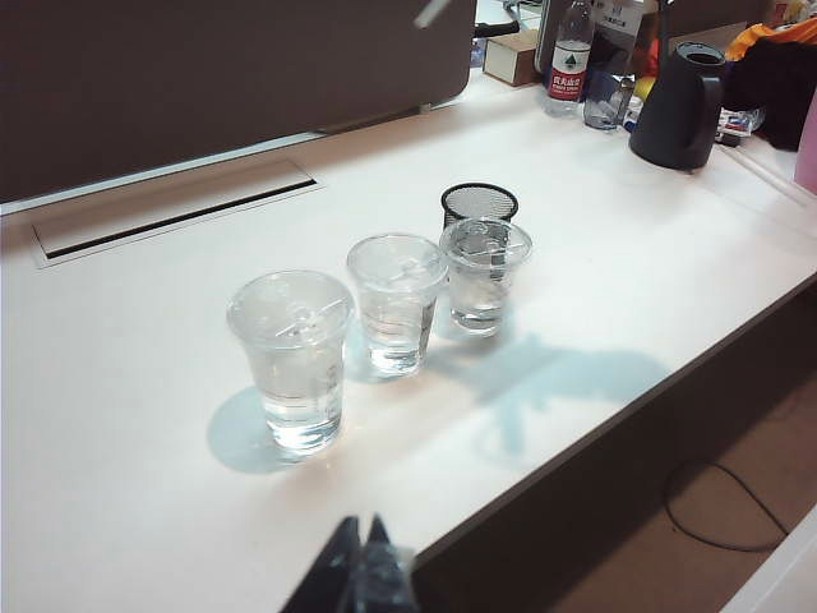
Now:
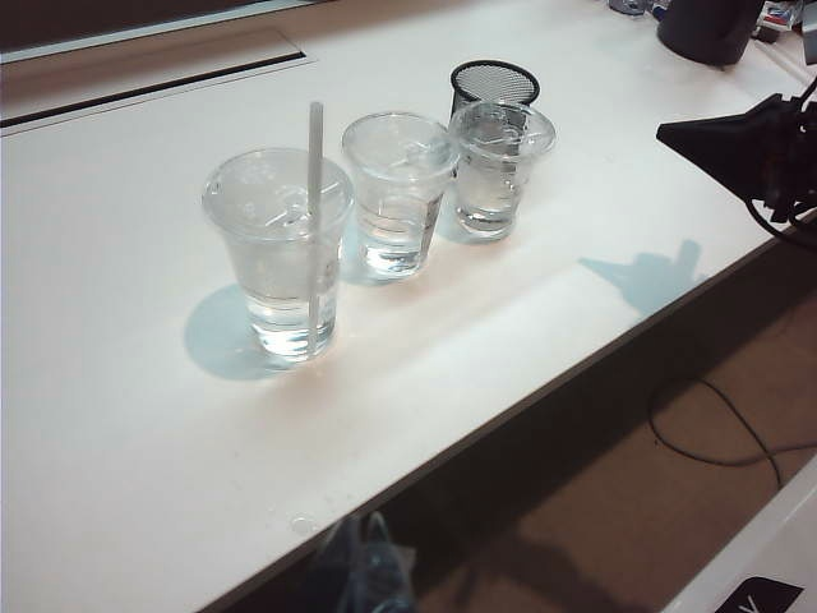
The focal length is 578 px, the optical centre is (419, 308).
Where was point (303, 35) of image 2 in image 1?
[313, 164]
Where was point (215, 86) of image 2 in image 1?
[238, 213]
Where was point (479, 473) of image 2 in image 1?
[496, 569]
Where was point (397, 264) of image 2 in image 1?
[399, 363]
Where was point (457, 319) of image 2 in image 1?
[454, 411]
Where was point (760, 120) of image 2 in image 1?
moved
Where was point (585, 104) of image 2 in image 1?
[565, 211]
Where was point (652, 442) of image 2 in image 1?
[670, 530]
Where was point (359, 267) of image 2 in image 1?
[365, 367]
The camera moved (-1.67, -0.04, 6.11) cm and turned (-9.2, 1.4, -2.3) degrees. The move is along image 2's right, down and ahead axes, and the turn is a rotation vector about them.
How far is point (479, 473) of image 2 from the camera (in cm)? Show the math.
In image 1: (496, 569)
Lens distortion: small
Without the rotation = (496, 569) rotated by (9.2, -1.4, 2.3) degrees = (470, 466)
Shift in x = 470 - 479 = -9 px, too small to triangulate
Depth ≈ 121.3 cm
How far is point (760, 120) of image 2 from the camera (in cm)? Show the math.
In image 1: it moved, so can't triangulate
Depth ≈ 41.2 cm
